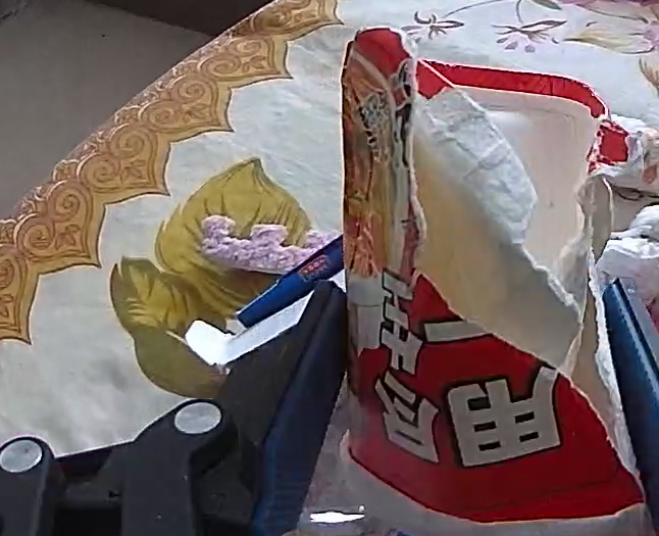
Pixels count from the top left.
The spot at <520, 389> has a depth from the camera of 84 millimeters.
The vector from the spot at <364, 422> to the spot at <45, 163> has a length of 877 millimeters.
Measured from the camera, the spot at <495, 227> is 81 millimeters away.
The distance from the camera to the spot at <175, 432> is 81 millimeters.
